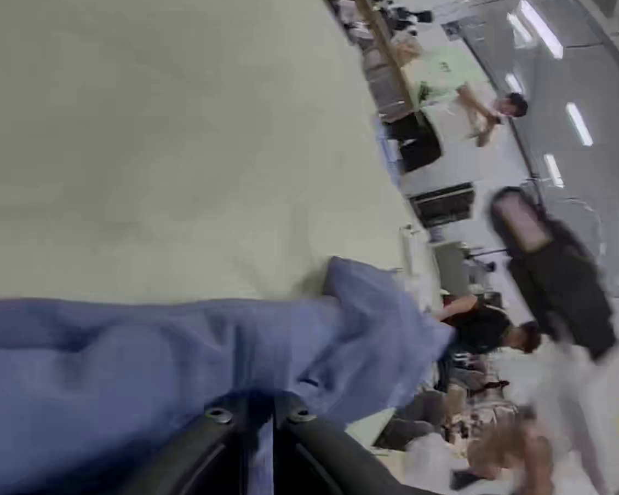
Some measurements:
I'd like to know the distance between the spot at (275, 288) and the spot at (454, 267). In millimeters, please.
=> 3447 mm
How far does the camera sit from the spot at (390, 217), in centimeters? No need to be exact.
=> 58 cm
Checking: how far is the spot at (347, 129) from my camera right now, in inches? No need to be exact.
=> 17 in
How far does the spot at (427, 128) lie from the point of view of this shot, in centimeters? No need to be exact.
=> 232 cm
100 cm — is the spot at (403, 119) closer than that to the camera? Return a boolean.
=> false
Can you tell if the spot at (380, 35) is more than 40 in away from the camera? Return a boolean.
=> true
